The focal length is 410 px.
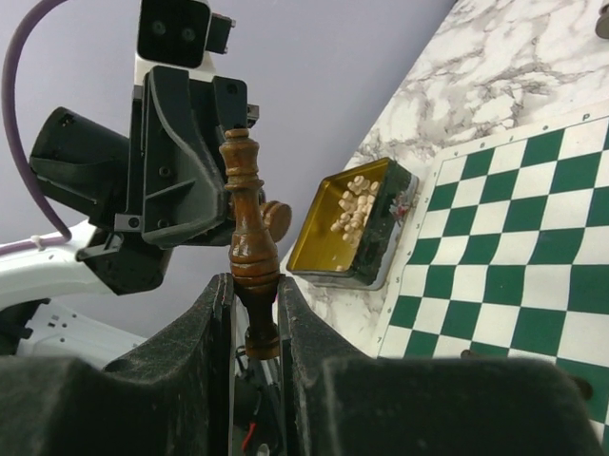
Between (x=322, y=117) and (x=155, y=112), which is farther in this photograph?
(x=322, y=117)

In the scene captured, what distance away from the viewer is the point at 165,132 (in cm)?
22.7

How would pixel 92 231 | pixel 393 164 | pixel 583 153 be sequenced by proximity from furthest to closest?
pixel 393 164 > pixel 583 153 > pixel 92 231

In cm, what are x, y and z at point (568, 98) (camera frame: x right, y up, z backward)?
(26.3, 13.0, -43.2)

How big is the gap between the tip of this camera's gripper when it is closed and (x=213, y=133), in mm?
115

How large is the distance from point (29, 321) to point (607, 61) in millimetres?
670

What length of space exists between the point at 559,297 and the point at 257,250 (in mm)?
302

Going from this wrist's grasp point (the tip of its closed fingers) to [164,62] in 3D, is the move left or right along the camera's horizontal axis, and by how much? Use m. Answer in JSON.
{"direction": "left", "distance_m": 0.073}

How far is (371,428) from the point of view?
0.101 ft

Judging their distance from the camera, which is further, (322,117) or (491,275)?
(322,117)

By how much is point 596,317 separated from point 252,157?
0.991ft

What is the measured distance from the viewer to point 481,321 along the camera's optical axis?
387 mm

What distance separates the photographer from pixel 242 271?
0.449 ft

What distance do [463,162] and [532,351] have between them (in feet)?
0.810

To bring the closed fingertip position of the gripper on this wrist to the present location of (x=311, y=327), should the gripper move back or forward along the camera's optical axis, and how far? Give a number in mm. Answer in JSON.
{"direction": "back", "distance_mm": 55}

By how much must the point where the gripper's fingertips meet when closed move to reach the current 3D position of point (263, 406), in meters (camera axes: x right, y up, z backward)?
(-0.044, -0.241, -0.450)

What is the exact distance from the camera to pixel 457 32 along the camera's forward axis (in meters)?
0.675

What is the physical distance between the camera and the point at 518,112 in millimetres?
479

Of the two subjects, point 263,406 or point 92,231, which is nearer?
point 92,231

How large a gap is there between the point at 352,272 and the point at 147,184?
32.8 centimetres

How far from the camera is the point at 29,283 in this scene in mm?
382

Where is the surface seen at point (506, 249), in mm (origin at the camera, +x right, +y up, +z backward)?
(189, -20, -402)

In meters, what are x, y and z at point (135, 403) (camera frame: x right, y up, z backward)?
(-0.019, -0.020, -0.044)

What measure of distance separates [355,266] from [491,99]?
0.268 meters

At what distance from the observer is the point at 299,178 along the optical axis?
81.8 centimetres

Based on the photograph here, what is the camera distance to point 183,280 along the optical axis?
2.707 ft

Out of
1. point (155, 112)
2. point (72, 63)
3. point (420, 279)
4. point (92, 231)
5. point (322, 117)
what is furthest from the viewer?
point (322, 117)
